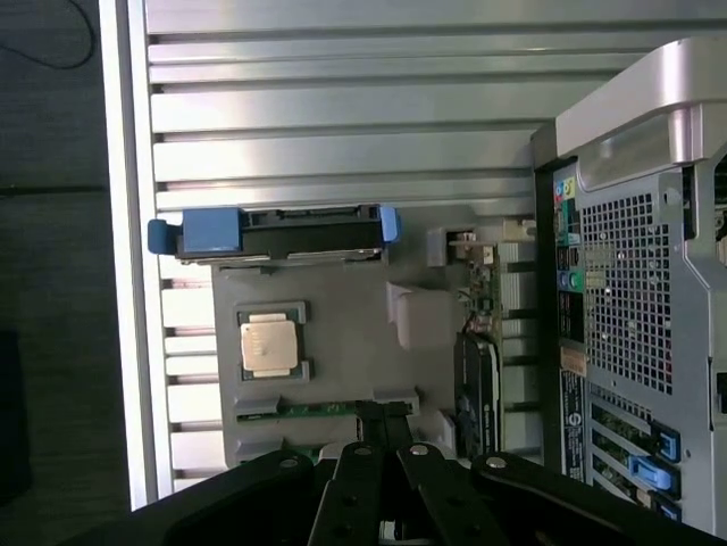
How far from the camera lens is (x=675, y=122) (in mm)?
218

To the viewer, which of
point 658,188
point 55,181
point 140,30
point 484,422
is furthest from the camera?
point 55,181

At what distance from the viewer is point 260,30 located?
365 millimetres

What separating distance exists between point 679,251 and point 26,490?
62.81 inches

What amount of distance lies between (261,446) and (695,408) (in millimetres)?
290

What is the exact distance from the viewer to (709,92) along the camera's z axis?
208 mm

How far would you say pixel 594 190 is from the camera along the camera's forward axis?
11.89 inches

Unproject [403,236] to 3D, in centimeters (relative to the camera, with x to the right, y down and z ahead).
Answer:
(3.4, -3.4, 36.7)

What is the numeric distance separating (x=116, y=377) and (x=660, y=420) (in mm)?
1293

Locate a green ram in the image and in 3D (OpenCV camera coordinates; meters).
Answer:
(317, 410), at (-0.035, 0.104, 0.352)

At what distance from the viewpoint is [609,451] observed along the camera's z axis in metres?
0.326

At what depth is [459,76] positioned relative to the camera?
37.3cm

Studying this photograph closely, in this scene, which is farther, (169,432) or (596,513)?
(169,432)

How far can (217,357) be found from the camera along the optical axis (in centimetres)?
36.5

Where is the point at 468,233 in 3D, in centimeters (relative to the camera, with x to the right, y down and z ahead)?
(7.5, -3.1, 31.6)

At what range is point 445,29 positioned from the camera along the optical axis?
0.371 metres

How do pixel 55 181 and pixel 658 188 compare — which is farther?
pixel 55 181

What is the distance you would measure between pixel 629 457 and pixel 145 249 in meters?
0.378
